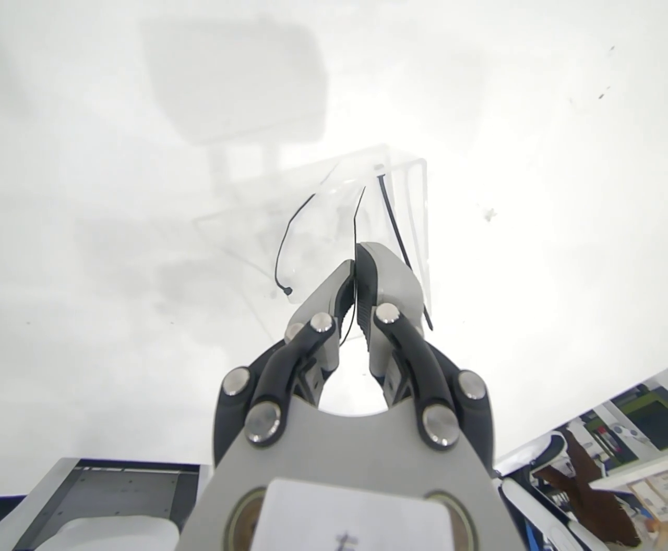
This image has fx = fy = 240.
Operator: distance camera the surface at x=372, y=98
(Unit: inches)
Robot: approximately 4.5in
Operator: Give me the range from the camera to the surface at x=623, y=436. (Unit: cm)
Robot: approximately 126.4cm
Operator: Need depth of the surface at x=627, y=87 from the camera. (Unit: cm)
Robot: approximately 12.7cm
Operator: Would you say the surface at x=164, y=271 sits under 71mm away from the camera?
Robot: no
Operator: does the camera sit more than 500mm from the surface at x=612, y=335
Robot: no
